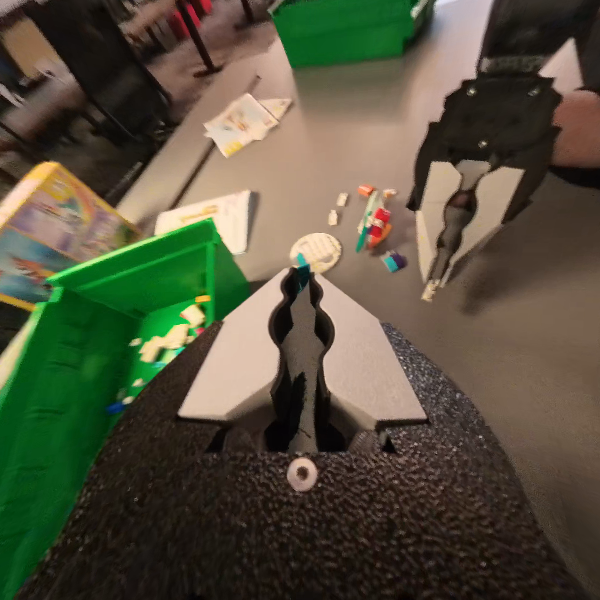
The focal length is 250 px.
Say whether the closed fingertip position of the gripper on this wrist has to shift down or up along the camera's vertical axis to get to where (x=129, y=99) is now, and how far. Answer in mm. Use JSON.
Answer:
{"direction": "up", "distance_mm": 1341}

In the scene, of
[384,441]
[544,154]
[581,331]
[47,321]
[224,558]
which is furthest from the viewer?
[47,321]

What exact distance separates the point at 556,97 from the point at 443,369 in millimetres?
214

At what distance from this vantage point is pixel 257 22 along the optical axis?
11.145ft

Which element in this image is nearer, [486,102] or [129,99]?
[486,102]

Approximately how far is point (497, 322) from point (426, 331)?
0.059 metres

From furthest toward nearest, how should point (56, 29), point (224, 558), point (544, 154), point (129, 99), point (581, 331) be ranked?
1. point (129, 99)
2. point (56, 29)
3. point (581, 331)
4. point (544, 154)
5. point (224, 558)

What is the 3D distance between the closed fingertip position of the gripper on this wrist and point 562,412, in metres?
0.220

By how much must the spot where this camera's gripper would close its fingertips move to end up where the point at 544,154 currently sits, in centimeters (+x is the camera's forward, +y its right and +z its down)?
(3.2, 17.8, -9.1)

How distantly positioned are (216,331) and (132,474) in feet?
0.151

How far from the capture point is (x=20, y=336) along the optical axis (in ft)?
1.404

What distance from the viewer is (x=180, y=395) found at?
0.226 ft

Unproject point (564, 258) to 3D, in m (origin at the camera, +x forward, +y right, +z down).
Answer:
(0.234, 0.246, -0.039)

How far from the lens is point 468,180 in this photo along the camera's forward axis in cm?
22.6

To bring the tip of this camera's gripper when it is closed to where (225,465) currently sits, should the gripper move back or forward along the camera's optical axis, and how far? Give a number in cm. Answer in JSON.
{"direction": "back", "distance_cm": 10.1}

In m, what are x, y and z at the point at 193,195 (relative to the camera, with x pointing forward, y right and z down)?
(0.473, -0.200, -0.197)

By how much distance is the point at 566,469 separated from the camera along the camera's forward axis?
172 mm

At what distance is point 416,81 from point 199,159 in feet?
1.404

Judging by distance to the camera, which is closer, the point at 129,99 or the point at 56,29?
the point at 56,29

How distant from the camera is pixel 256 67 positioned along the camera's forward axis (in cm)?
67.0

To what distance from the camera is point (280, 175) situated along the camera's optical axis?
1.385ft

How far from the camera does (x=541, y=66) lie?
170 millimetres

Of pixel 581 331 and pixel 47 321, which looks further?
pixel 47 321

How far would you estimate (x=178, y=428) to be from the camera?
61 millimetres

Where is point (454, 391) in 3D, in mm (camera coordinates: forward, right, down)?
(71, 43, 26)

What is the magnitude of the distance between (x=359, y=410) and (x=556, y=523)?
21.2cm

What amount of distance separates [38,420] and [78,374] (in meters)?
0.052
